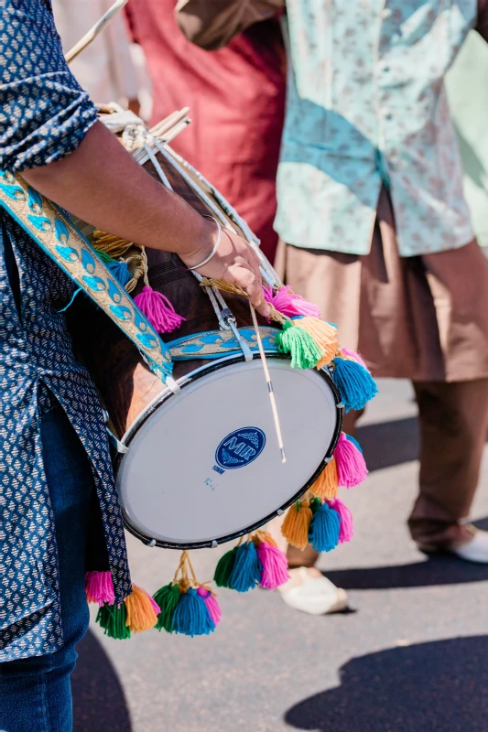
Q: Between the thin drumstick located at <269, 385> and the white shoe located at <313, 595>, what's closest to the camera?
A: The thin drumstick
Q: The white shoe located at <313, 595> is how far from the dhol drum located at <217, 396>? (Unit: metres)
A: About 1.01 meters
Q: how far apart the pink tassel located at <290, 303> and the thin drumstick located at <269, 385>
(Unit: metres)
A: About 0.14 meters
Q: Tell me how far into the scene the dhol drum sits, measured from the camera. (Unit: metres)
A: About 1.63 meters
